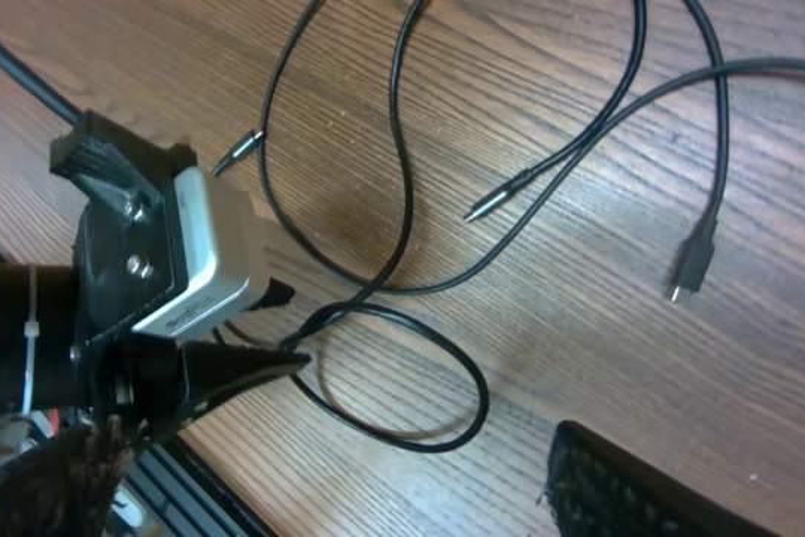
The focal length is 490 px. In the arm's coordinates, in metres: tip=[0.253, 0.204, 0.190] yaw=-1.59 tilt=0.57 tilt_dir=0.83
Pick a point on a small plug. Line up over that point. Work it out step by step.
Small plug: at (696, 251)
Spot straight below the gripper: (495, 309)
Offset right in the picture ≈ 0.092 m
Offset up in the picture ≈ 0.035 m
Picture right, in the arm's axes = (cos(yaw), sin(yaw)) = (cos(-1.59), sin(-1.59)) = (-0.019, -1.000)
Picture up, in the arm's axes = (-sin(yaw), cos(yaw)) = (1.000, -0.019)
Move = offset right · picture right + offset up · picture up = 0.092 · (-0.019, -1.000) + 0.035 · (1.000, -0.019) = (0.033, -0.093) m
Target = tip + move = (0.253, 0.204) + (0.033, -0.093) = (0.286, 0.111) m
Length of the move = √(0.033² + (-0.093)²) = 0.099 m
Lined up to begin with (within 0.02 m)? 0.099 ≥ 0.02, so no
